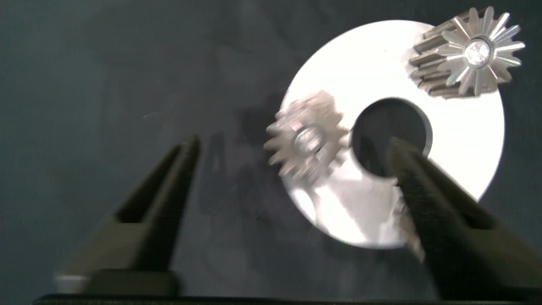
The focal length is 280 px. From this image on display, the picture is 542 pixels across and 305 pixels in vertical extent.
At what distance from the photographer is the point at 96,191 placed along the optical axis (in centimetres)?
17.8

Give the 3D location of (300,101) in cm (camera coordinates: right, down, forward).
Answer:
(1.7, -3.0, 16.4)

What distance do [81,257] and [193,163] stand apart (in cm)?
5.3

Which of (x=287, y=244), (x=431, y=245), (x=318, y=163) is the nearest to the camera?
(x=431, y=245)

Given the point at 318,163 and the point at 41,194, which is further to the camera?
the point at 41,194

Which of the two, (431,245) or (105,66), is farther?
(105,66)

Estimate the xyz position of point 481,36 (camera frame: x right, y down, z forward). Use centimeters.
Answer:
(10.5, -5.8, 13.6)

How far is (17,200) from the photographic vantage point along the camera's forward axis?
0.589 feet

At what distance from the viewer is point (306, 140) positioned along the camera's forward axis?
13.1cm

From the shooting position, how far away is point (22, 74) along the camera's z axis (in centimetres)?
16.8

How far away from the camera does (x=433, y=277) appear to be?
8.9 centimetres

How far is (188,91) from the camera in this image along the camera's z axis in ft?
0.56

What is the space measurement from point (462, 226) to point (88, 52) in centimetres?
20.5

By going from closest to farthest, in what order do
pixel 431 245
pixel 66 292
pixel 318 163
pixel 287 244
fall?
pixel 66 292
pixel 431 245
pixel 318 163
pixel 287 244

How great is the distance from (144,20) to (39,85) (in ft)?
0.26

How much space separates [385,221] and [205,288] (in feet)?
0.43

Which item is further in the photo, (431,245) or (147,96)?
(147,96)

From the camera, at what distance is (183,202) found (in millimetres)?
101

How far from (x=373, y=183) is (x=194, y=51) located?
0.14m

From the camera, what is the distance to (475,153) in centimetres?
16.9

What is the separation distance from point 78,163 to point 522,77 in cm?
28.5

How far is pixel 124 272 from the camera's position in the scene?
0.206 ft

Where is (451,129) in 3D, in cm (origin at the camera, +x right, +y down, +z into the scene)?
(11.0, -1.4, 16.6)
